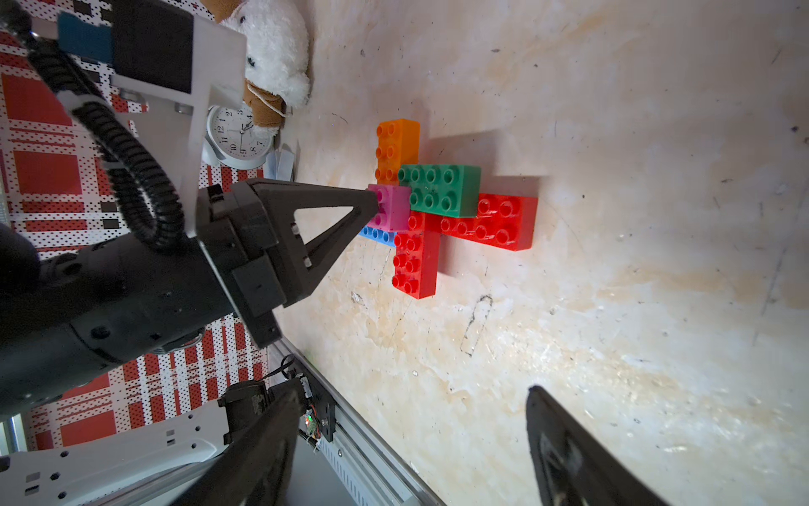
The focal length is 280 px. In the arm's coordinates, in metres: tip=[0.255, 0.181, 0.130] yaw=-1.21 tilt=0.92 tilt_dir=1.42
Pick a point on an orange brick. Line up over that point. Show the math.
Orange brick: pixel (397, 152)
Where the gripper would land: (559, 328)
Error right in the picture ≈ -0.109 m
Error up in the picture ≈ 0.114 m
Picture right, in the arm's axes = (cos(yaw), sin(yaw)) = (cos(-1.21), sin(-1.21)) = (0.353, -0.936)
Picture up, in the arm's axes = (-sin(yaw), cos(yaw)) = (0.936, 0.353)
Move = error right · picture right + error up · picture up = -0.109 · (0.353, -0.936) + 0.114 · (0.936, 0.353) = (0.068, 0.142) m
Target = tip + move = (0.255, 0.181) + (0.068, 0.142) = (0.323, 0.323) m
Distance to move = √(0.068² + 0.142²) = 0.157 m
Lined up to begin with (within 0.02 m)? 0.157 ≥ 0.02, so no
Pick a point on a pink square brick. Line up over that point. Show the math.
Pink square brick: pixel (392, 216)
Where the gripper would land: (559, 328)
Error right in the picture ≈ -0.098 m
Error up in the picture ≈ 0.066 m
Picture right, in the arm's axes = (cos(yaw), sin(yaw)) = (cos(-1.21), sin(-1.21)) = (0.353, -0.936)
Picture up, in the arm's axes = (-sin(yaw), cos(yaw)) = (0.936, 0.353)
Move = error right · picture right + error up · picture up = -0.098 · (0.353, -0.936) + 0.066 · (0.936, 0.353) = (0.027, 0.115) m
Target = tip + move = (0.255, 0.181) + (0.027, 0.115) = (0.282, 0.296) m
Distance to move = √(0.027² + 0.115²) = 0.118 m
Lined up to begin with (within 0.02 m)? 0.118 ≥ 0.02, so no
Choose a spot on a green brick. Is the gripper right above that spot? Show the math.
Green brick: pixel (445, 187)
Where the gripper would land: (559, 328)
Error right in the picture ≈ -0.059 m
Error up in the picture ≈ 0.083 m
Picture right, in the arm's axes = (cos(yaw), sin(yaw)) = (cos(-1.21), sin(-1.21)) = (0.353, -0.936)
Picture up, in the arm's axes = (-sin(yaw), cos(yaw)) = (0.936, 0.353)
Move = error right · picture right + error up · picture up = -0.059 · (0.353, -0.936) + 0.083 · (0.936, 0.353) = (0.057, 0.085) m
Target = tip + move = (0.255, 0.181) + (0.057, 0.085) = (0.312, 0.266) m
Distance to move = √(0.057² + 0.085²) = 0.102 m
Lined up (within 0.02 m)? 0.102 ≥ 0.02, so no
